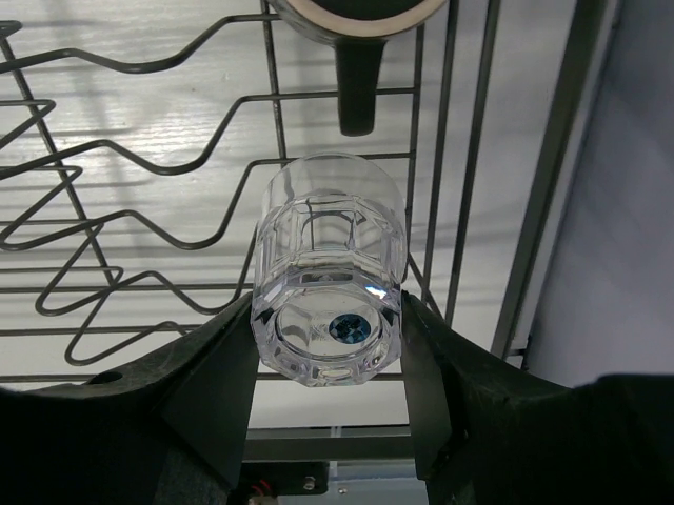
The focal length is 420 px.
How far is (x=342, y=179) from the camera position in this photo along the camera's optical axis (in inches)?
5.97

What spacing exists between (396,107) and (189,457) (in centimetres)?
17.4

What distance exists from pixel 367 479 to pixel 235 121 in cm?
35.8

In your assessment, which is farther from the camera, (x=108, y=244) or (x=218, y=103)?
(x=108, y=244)

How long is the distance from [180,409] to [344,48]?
0.095 meters

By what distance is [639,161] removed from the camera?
0.211 metres

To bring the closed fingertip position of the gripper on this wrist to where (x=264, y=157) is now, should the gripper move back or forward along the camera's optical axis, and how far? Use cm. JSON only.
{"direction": "forward", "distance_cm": 6.7}

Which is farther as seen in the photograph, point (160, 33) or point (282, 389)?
point (282, 389)

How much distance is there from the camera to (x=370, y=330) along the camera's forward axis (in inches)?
4.96

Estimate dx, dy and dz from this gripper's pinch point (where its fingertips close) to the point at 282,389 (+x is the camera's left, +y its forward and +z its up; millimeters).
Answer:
(44, 179, -93)

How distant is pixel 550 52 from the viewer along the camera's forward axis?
19.1 centimetres

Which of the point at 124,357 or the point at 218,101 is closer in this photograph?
the point at 218,101

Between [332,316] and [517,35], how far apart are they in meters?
0.157

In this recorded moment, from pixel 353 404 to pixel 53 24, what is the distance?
309 mm

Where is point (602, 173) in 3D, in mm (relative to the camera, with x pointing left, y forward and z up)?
(-149, 236, 45)

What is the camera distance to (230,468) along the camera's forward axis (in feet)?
0.350

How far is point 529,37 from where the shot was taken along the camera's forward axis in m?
0.187

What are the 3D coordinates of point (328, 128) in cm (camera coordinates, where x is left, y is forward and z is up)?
(0.9, 20.9, 6.2)

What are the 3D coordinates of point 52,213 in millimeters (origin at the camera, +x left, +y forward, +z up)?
(168, 235, 22)

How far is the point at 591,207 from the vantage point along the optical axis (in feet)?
0.818

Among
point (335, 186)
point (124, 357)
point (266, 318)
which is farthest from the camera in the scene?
point (124, 357)

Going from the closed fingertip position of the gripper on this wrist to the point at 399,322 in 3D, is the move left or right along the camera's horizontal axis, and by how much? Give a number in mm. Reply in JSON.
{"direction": "right", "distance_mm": 22}

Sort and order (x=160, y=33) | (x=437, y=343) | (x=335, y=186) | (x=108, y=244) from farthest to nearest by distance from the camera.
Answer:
(x=108, y=244), (x=160, y=33), (x=335, y=186), (x=437, y=343)

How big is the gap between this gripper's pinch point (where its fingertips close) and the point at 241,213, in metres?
0.106

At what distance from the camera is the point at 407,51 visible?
18.8 centimetres

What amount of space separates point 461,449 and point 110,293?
0.825 ft

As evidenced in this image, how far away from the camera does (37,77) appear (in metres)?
0.194
